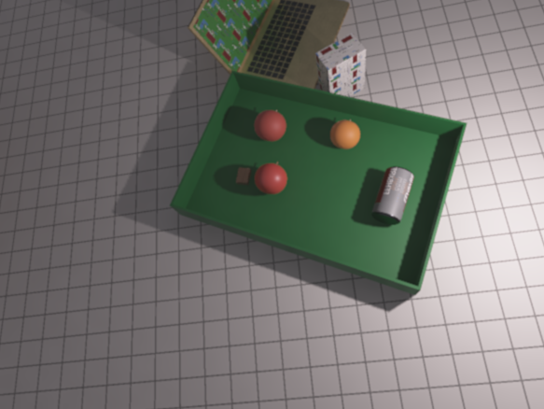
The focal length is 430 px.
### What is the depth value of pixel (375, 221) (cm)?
100.5

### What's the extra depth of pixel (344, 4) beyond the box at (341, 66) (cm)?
22.1

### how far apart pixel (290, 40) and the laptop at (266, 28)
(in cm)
9.0

